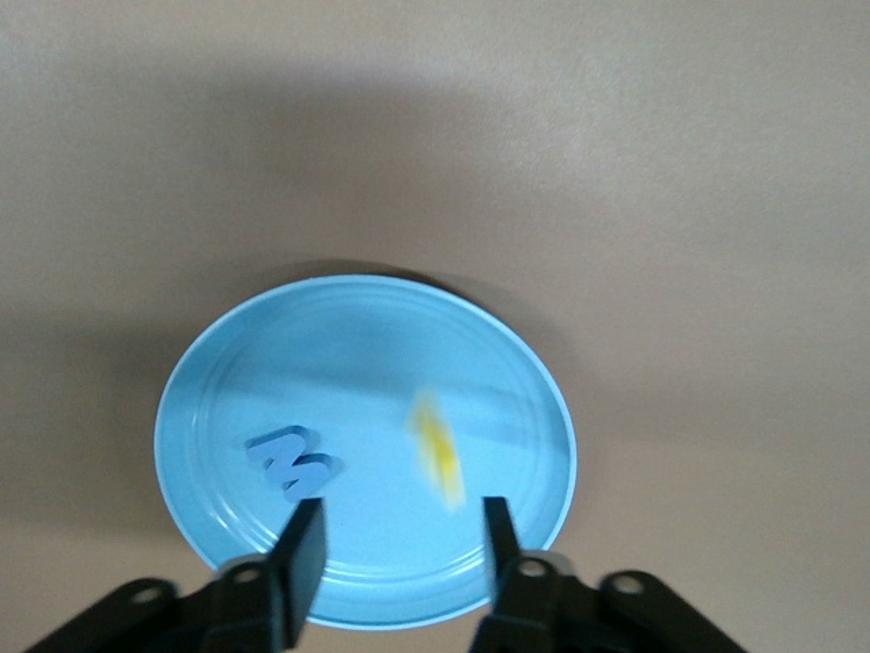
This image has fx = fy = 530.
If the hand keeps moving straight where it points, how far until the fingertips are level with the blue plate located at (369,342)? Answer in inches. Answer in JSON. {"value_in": 3.4}
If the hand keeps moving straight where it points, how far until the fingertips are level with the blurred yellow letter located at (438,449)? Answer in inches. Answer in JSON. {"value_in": 4.0}
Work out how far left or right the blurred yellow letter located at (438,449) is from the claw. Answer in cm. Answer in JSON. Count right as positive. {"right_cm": 1.2}
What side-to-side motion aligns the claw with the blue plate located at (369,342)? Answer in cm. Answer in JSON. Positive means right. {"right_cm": -2.0}
